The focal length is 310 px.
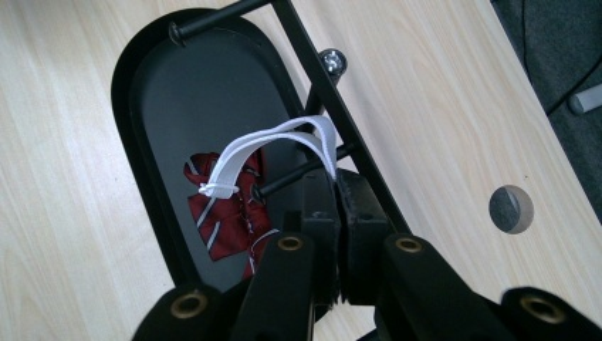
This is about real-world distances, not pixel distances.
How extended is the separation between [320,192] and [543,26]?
1515 mm

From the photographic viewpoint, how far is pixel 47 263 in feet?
0.884

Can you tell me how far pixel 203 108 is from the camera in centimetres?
29.5

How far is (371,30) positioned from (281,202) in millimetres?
203

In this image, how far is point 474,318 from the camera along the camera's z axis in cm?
4.9

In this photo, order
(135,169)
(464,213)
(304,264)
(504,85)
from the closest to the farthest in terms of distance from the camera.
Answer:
(304,264), (135,169), (464,213), (504,85)

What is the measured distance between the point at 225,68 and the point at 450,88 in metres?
0.234

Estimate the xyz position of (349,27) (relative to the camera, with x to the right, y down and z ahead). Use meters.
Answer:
(0.052, -0.149, 0.322)

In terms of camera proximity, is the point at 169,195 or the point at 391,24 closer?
the point at 169,195

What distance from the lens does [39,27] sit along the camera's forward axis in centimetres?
29.4

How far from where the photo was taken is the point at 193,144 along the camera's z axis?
0.291 m

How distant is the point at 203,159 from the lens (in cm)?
29.0

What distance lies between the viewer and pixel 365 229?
0.074 m

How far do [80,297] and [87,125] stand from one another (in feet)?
0.507

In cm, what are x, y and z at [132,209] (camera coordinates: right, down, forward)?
(-15.4, 3.6, 28.2)

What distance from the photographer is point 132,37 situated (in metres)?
0.274

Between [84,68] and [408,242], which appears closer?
[408,242]

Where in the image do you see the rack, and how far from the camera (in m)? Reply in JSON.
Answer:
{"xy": [334, 115], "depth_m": 0.119}
